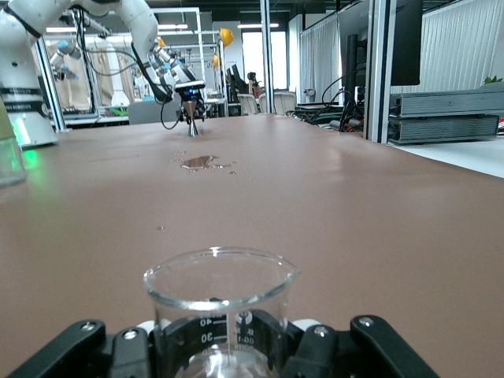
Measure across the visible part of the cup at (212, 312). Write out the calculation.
Actual size ≈ 4.4 cm
Edges: (155, 312), (285, 312)
Apparent size = 285 − 155 = 130 px
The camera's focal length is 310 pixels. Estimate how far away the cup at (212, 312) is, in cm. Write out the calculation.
Distance from the camera = focal length × actual size ÷ apparent size = 310 × 4.4 ÷ 130 = 10.5 cm
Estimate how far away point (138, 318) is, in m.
0.205
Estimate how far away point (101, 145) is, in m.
1.005
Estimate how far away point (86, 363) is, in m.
0.096
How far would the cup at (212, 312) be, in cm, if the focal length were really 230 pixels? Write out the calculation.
Distance from the camera = focal length × actual size ÷ apparent size = 230 × 4.4 ÷ 130 = 7.8 cm
